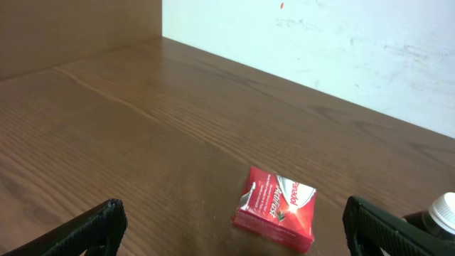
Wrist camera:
Is the dark bottle near (435, 220) positioned to the left or right of the gripper in this frame?
Answer: To reach the dark bottle near (435, 220), the hand has to go right.
The red box near (275, 209) is on the left or the right of the end effector?
Answer: The red box near (275, 209) is positioned to the gripper's right.
Along the approach vector, what's the offset from the TCP to the dark bottle near (435, 220)?
Answer: The along-axis distance from the fingertips to the dark bottle near (435, 220) works out to 2.7 inches.
